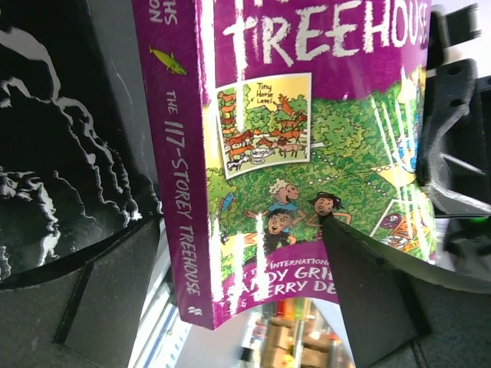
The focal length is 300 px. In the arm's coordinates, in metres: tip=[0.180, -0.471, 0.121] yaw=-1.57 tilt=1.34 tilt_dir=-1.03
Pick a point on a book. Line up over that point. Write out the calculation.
Book: pixel (285, 103)
Going straight down, the gripper lands at: (62, 200)
Error right in the image ≈ -0.008 m (measured in the arm's xy plane; from this camera angle, the point appears right of the landing spot)
Error up in the image ≈ 0.060 m
Image right, in the arm's axes = (cos(yaw), sin(yaw)) = (cos(-1.57), sin(-1.57)) = (0.001, -1.000)
Image up, in the arm's axes = (-sin(yaw), cos(yaw)) = (1.000, 0.001)
Move = error right × image right + error up × image up = -0.008 × (0.001, -1.000) + 0.060 × (1.000, 0.001) = (0.060, 0.008) m
Target = tip + move = (0.180, -0.471) + (0.060, 0.008) = (0.240, -0.463) m
Distance to move = √(0.060² + 0.008²) = 0.061 m
Lined up to begin with (within 0.02 m)? 0.061 ≥ 0.02, so no
